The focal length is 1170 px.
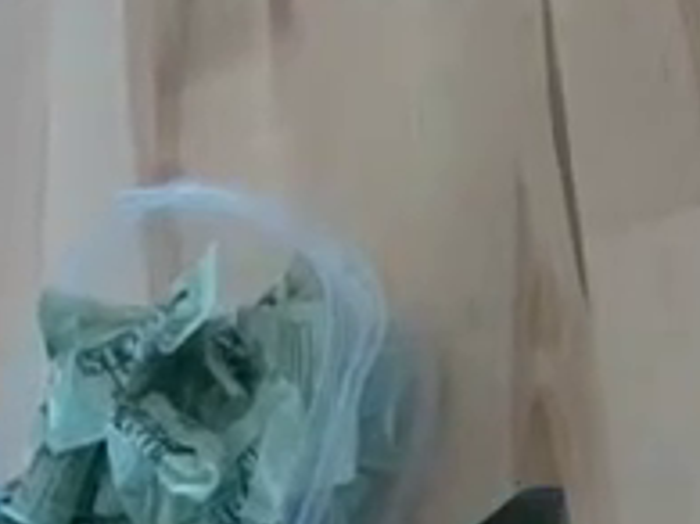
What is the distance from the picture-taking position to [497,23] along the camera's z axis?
0.967 feet

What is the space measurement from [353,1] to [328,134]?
0.126 ft

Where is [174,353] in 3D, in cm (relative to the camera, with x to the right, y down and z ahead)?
(-3.6, 2.0, 27.0)

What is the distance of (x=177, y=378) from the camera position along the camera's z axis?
0.270m

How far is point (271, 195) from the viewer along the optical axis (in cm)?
32.5

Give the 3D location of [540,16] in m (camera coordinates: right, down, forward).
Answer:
(0.047, -0.060, 0.287)

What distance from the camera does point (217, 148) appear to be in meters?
0.344

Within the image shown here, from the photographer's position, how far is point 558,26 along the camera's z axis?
28.2 centimetres

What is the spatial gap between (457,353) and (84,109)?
6.54 inches

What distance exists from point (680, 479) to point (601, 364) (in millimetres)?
32

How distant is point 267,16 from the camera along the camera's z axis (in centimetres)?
34.7

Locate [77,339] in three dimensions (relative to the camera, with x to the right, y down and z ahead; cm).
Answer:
(-5.8, 1.8, 28.1)

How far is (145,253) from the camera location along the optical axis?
0.350 metres

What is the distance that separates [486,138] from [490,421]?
0.071 meters

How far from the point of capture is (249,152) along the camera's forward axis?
33.6 centimetres

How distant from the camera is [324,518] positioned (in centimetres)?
25.6
